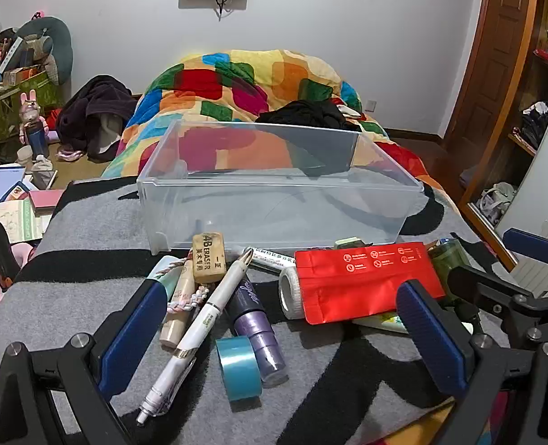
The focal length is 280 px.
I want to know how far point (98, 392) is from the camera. 4.8 cm
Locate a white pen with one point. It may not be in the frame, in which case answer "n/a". (192, 336)
